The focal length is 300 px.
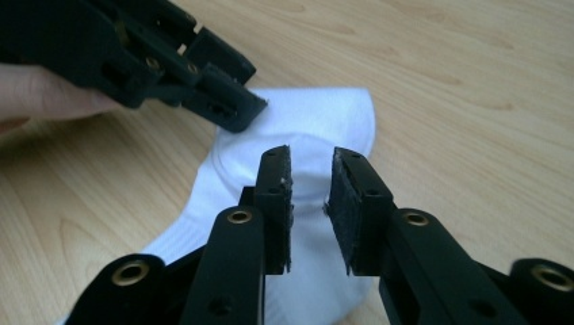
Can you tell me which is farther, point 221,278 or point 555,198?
point 555,198

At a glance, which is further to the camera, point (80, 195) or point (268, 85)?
point (268, 85)

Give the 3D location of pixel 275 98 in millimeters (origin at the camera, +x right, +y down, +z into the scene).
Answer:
(-6, -37, 168)

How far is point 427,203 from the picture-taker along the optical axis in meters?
0.146

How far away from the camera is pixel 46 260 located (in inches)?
5.46

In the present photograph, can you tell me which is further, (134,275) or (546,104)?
(546,104)

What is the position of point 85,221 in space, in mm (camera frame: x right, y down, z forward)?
(-102, 30, 149)

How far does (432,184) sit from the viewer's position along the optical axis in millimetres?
152

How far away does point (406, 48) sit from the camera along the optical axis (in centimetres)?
21.2

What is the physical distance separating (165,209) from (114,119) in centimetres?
7.8

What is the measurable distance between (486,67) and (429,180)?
107 mm

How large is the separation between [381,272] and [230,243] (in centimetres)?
4.3

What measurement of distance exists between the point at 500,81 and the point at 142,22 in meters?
0.219

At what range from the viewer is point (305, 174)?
13.9cm

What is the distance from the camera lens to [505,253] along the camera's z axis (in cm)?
13.2

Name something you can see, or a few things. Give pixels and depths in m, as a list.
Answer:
- sock [318,122]: 0.159 m

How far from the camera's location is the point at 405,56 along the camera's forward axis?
0.680 ft

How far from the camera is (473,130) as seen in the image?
0.170 m
